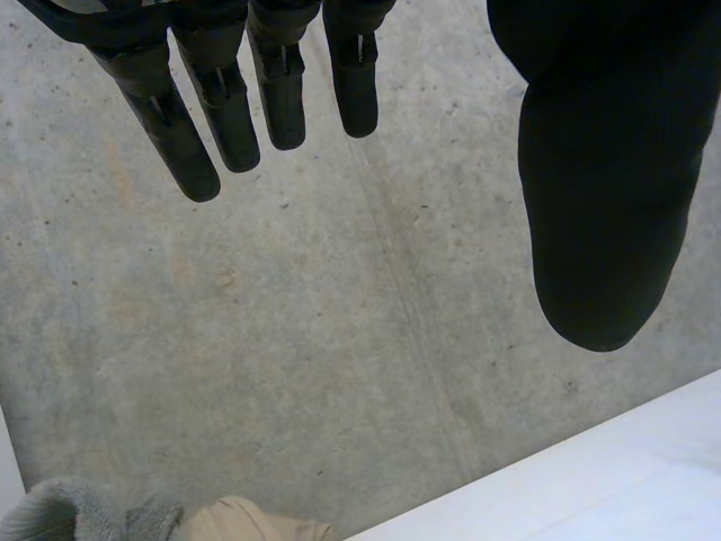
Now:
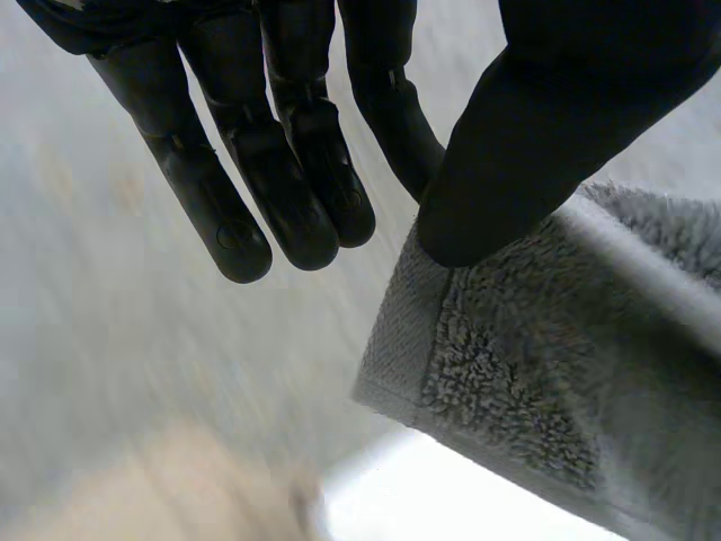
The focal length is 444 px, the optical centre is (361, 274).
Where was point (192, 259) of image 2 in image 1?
[263, 339]
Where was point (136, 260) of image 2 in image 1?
[224, 334]
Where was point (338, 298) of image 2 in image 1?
[370, 383]
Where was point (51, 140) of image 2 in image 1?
[180, 240]
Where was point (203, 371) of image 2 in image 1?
[258, 425]
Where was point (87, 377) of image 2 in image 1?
[176, 416]
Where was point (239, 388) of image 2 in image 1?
[282, 443]
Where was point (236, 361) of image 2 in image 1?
[283, 421]
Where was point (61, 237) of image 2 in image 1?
[175, 311]
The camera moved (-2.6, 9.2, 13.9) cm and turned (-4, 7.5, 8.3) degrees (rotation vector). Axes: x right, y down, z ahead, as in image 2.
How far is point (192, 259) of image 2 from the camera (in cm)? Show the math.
Same point in image 1: (263, 339)
Lens distortion: small
Without the rotation = (263, 339) rotated by (4, -7.5, -8.3) degrees = (210, 328)
Parallax in y = 328 - 259 = 69 px
Pixels from centre = 328 - 274 = 54 px
Depth = (focal length * move down - pixels from centre * move ahead) / parallax = (444 * 9.2 - 54 * 13.9) / 69 = (4084.8 - 750.6) / 69 = 3334.2 / 69 = 48.3 cm
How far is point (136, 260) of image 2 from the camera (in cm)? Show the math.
Same point in image 1: (224, 334)
Lens distortion: small
Without the rotation = (224, 334) rotated by (4, -7.5, -8.3) degrees = (167, 329)
Parallax in y = 329 - 260 = 69 px
Pixels from centre = 329 - 274 = 55 px
Depth = (focal length * move down - pixels from centre * move ahead) / parallax = (444 * 9.2 - 55 * 13.9) / 69 = (4084.8 - 764.5) / 69 = 3320.3 / 69 = 48.1 cm
